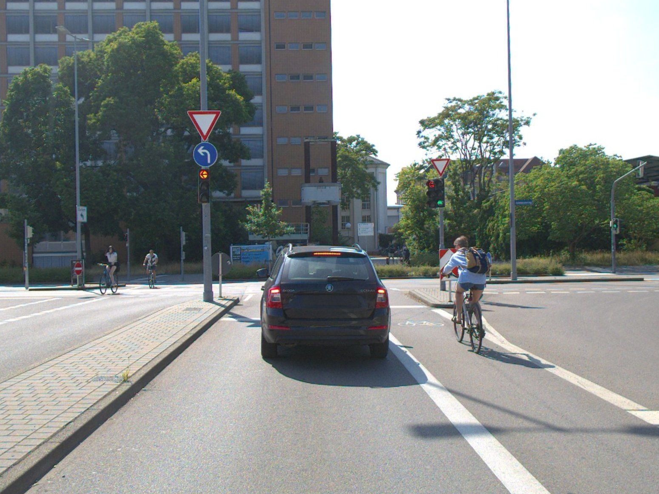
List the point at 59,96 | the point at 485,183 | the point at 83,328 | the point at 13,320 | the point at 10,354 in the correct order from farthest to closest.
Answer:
1. the point at 485,183
2. the point at 59,96
3. the point at 13,320
4. the point at 83,328
5. the point at 10,354

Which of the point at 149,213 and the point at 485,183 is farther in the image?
the point at 485,183

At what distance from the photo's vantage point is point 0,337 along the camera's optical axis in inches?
473

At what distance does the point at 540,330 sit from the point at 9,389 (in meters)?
8.89

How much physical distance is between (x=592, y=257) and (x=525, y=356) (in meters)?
44.8

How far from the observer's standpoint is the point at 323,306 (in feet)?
28.1

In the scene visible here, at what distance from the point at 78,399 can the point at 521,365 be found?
5.44 metres

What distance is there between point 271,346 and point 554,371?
356 cm

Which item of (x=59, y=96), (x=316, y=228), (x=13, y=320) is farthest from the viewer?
(x=316, y=228)

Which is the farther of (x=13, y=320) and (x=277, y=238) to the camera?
(x=277, y=238)

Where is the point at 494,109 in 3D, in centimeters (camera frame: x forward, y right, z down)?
(7441, 1780, -1412)

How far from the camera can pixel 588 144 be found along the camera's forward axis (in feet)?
168

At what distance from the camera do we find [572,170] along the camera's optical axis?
156ft

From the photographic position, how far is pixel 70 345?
34.2ft

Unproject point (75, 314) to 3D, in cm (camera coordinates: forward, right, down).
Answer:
(1604, -594, 151)

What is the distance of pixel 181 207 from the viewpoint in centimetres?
5571

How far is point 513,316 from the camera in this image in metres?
14.5

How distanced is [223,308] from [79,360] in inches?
278

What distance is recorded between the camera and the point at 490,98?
68.1 meters

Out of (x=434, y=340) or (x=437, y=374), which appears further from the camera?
(x=434, y=340)

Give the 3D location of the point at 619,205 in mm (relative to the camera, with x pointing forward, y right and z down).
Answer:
(45559, 19064, -2596)

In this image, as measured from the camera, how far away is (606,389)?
7.43 metres

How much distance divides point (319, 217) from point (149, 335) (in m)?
60.4
